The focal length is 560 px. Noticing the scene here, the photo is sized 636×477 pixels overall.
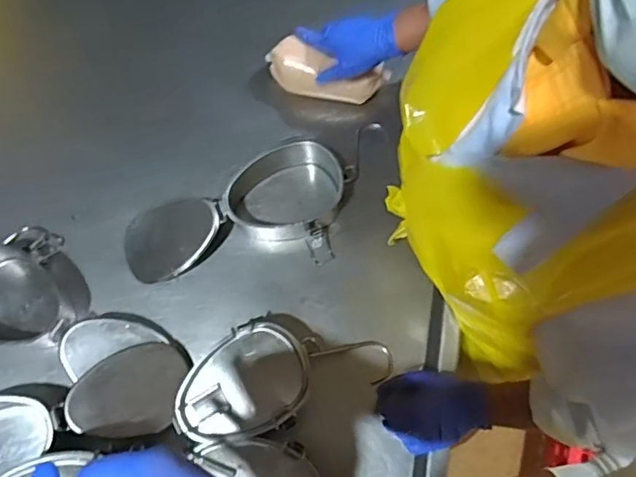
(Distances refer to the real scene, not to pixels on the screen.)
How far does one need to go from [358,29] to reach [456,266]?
42.8cm

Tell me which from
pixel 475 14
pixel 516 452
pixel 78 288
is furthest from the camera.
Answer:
pixel 516 452

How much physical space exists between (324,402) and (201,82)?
1.011 metres

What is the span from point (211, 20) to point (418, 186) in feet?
3.589

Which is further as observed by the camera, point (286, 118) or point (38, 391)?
point (286, 118)

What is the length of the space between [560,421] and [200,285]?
47.6 centimetres

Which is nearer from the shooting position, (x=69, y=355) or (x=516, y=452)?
(x=69, y=355)

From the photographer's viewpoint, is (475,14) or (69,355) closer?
(475,14)

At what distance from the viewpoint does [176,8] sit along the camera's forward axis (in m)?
1.382

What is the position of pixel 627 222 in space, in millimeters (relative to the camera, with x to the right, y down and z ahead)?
(194, -10, 347)

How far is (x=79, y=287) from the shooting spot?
2.570 feet

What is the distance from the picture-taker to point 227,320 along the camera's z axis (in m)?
0.760

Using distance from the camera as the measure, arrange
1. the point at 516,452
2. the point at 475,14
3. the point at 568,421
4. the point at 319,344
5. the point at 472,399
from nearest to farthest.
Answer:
1. the point at 475,14
2. the point at 568,421
3. the point at 472,399
4. the point at 319,344
5. the point at 516,452

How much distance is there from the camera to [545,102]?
1.257 ft

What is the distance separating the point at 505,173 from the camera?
0.426m

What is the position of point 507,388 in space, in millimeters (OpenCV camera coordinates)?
(211, 167, 618)

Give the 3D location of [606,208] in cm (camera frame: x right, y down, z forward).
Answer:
(18.3, -1.9, 35.3)

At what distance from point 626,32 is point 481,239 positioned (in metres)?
0.224

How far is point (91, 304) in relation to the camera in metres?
0.767

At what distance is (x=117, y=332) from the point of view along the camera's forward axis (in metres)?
0.712

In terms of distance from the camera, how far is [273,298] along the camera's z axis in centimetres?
76.4

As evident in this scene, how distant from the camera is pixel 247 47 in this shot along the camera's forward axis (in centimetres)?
143.0

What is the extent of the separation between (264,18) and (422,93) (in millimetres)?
1011
